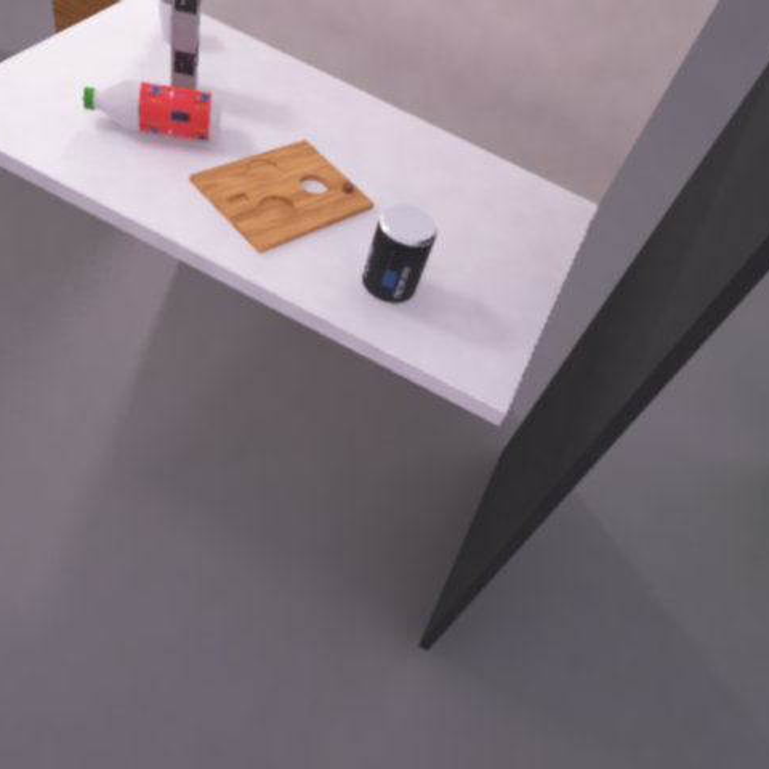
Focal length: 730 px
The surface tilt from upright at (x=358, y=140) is 90°.
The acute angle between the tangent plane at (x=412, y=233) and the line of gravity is 88°.
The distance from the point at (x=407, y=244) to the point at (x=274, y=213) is 23.2 cm.
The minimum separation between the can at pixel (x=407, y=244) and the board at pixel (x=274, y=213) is 9.1 cm.
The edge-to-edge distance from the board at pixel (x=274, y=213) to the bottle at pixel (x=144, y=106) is 4.2 cm.
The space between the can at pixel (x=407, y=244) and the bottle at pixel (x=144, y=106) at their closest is 29.5 cm.
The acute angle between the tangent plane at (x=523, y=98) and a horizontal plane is 90°.
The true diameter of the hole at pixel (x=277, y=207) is 5.1 cm.
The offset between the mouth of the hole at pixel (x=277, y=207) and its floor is 0.8 cm.
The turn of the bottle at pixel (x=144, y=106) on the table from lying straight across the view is 5°.
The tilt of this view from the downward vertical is 40°.
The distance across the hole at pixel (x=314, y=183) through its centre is 4.2 cm.
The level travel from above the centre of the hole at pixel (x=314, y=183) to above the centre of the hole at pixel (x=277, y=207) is 8.2 cm.
